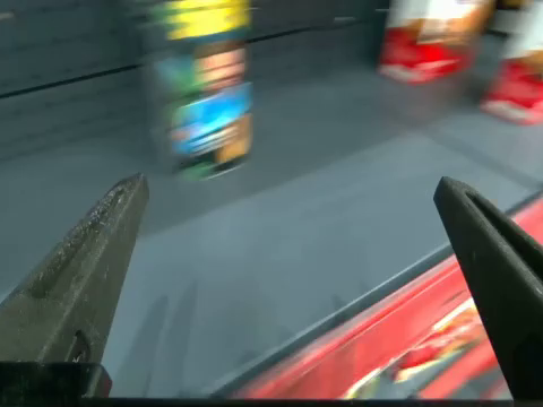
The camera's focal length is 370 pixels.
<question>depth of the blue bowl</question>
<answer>not found</answer>
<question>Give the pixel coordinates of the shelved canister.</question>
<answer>203,102</answer>
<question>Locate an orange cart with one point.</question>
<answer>orange cart not found</answer>
